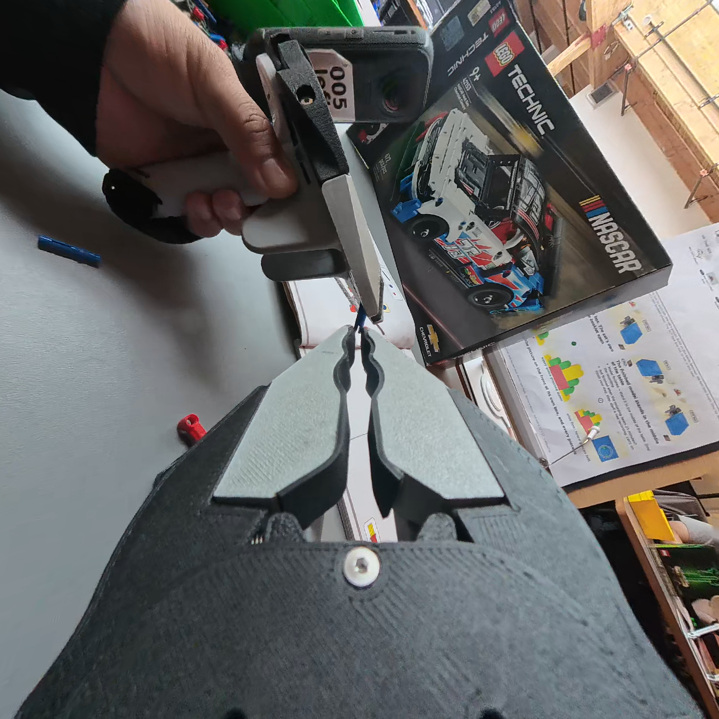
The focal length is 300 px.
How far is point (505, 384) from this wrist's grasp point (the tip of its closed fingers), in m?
0.362

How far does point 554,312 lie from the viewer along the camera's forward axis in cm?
33.0

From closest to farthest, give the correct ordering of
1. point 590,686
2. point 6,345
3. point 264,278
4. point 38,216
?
point 590,686 → point 6,345 → point 38,216 → point 264,278

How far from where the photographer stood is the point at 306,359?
11.1 cm

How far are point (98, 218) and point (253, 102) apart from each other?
114mm

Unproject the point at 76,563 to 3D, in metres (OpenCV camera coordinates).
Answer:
(-0.113, 0.082, 0.121)

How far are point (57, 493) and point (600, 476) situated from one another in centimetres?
55.3

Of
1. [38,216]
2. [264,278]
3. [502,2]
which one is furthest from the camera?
[502,2]

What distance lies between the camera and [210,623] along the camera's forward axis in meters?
0.043

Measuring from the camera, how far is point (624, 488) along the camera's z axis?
41.1cm

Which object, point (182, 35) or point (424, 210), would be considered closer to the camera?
point (182, 35)

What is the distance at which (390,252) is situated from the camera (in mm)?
478

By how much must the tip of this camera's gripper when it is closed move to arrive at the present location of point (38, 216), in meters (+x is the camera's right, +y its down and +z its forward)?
(-0.164, -0.059, 0.002)

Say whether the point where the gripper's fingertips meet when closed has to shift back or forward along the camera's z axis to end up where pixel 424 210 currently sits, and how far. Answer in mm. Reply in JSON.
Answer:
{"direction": "forward", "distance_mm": 306}

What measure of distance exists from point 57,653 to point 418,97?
0.326 meters

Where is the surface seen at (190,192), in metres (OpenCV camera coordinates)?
(-0.091, -0.090, 0.163)

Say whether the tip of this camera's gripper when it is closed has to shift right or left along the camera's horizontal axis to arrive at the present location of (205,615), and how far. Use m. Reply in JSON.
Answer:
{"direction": "left", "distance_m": 0.022}

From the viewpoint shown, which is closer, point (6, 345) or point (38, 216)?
point (6, 345)

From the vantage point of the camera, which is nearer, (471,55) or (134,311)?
(134,311)

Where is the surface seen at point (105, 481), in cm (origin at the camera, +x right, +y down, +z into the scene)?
(-11.5, 5.5, 13.6)

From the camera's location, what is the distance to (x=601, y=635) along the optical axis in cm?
4.4

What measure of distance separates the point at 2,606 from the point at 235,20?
1.829 feet

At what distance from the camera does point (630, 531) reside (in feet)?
4.154

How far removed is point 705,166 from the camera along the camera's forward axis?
4343 mm

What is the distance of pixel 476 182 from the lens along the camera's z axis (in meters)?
0.409

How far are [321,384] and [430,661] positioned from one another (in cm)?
6.9

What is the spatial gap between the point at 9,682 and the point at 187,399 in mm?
114
